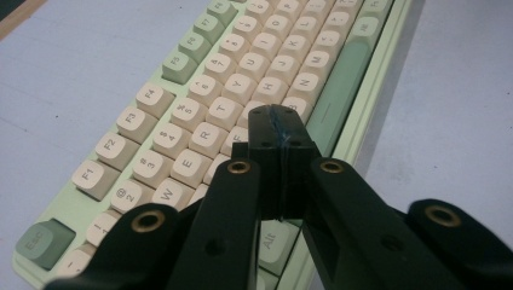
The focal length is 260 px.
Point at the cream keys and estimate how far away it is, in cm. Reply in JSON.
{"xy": [224, 109], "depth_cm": 15.2}
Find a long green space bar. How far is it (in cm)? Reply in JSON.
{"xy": [343, 85], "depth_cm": 14.8}
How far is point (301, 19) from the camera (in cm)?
17.7
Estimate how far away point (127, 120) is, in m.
0.152
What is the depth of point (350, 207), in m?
0.061
